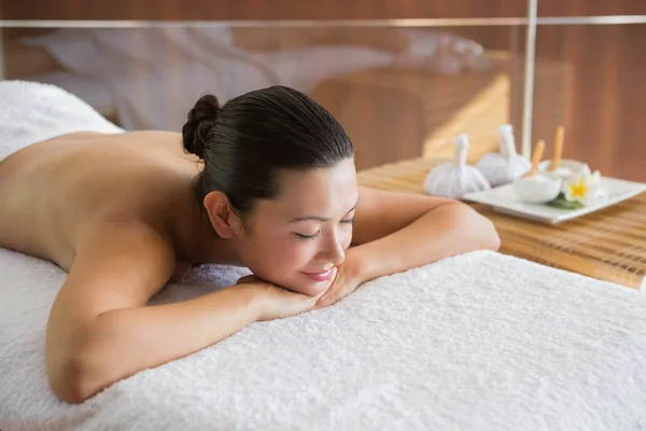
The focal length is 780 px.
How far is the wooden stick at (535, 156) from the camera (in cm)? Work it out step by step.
Opposite edges: (542, 140), (530, 176)
Actual span ≈ 9.7 cm
Span in pixels = √((542 − 530)² + (176 − 140)²) = 38 px
Distance = focal length × actual span / span in pixels = 780 × 9.7 / 38 = 199.1 cm
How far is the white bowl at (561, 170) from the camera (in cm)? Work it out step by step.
Opposite edges: (538, 166), (581, 170)
Actual span ≈ 11.7 cm
Span in pixels = √((581 − 538)² + (170 − 166)²) = 43 px
Distance = focal length × actual span / span in pixels = 780 × 11.7 / 43 = 212.2 cm
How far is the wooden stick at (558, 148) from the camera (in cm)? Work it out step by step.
Opposite edges: (561, 125), (554, 170)
Actual span ≈ 11.8 cm
Span in pixels = √((561 − 554)² + (170 − 125)²) = 46 px
Distance = focal length × actual span / span in pixels = 780 × 11.8 / 46 = 200.1 cm
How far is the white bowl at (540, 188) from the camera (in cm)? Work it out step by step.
Opposite edges: (513, 188), (560, 188)
Actual span ≈ 11.4 cm
Span in pixels = 560 − 513 = 47 px
Distance = focal length × actual span / span in pixels = 780 × 11.4 / 47 = 189.2 cm
